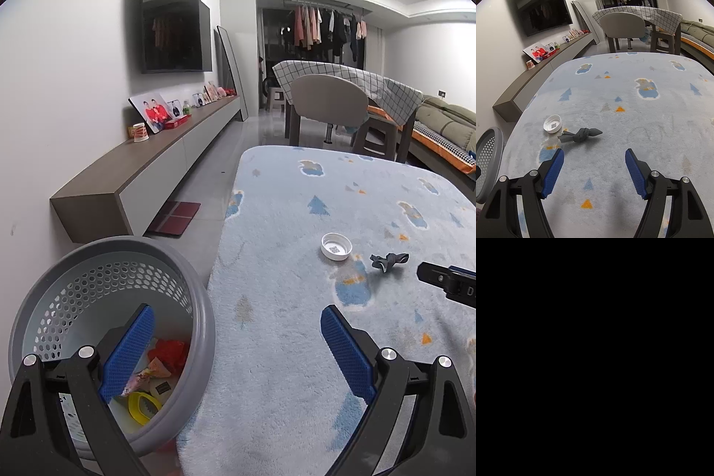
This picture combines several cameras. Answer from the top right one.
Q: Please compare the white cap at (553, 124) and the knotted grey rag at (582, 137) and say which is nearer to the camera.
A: the knotted grey rag
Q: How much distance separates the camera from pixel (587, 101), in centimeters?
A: ~24.8 cm
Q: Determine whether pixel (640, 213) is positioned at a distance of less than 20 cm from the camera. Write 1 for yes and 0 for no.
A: 1
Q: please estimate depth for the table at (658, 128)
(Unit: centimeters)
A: ~16.8 cm
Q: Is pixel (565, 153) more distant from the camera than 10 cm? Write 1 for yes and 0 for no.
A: 1
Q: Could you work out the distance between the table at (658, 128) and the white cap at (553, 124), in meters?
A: ~0.203 m
